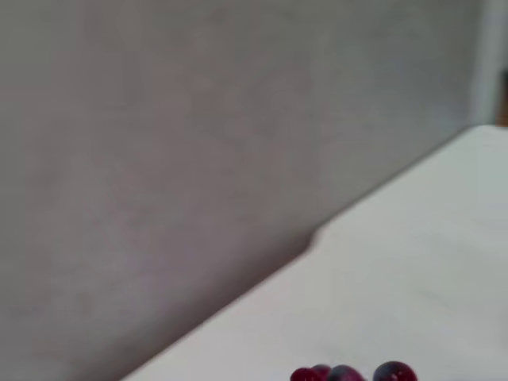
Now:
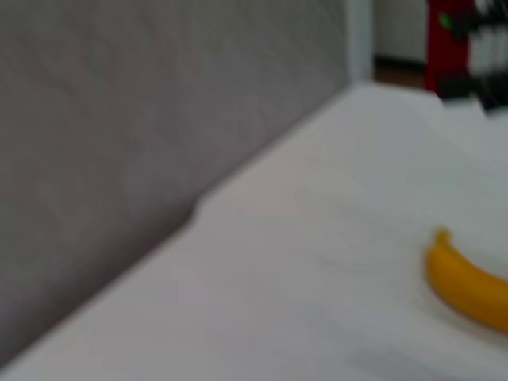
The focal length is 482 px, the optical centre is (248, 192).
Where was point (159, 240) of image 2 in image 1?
[280, 261]
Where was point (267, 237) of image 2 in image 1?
[375, 269]
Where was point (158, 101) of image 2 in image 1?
[293, 148]
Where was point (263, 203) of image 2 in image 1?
[372, 236]
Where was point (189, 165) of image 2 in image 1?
[310, 199]
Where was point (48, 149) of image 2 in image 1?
[211, 190]
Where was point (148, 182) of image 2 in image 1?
[277, 214]
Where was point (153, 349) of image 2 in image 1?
[280, 356]
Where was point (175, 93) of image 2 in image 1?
[307, 141]
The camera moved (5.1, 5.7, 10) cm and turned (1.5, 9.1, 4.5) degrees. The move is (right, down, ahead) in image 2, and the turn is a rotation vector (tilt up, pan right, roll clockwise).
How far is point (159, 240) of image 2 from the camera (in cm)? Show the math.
Match in image 1: (280, 261)
Lens distortion: small
Corrected for the turn = (280, 261) rotated by (-1.5, -9.1, -4.5) degrees = (209, 274)
Parallax in x = 209 − 159 = 50 px
Pixels from centre = 209 − 248 = -39 px
Depth = (focal length × move right − pixels from centre × move ahead) ÷ parallax = (482 × 5.1 − (-39) × 10) ÷ 50 = (2458.2 − (-390)) ÷ 50 = 2848.2 ÷ 50 = 57.0 cm
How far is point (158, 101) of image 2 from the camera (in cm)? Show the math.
Match in image 1: (293, 148)
Lens distortion: small
Corrected for the turn = (293, 148) rotated by (-1.5, -9.1, -4.5) degrees = (213, 160)
Parallax in y = 160 − 101 = 59 px
Pixels from centre = 160 − 192 = -32 px
Depth = (focal length × move down − pixels from centre × move ahead) ÷ parallax = (482 × 5.7 − (-32) × 10) ÷ 59 = (2747.4 − (-320)) ÷ 59 = 3067.4 ÷ 59 = 52.0 cm
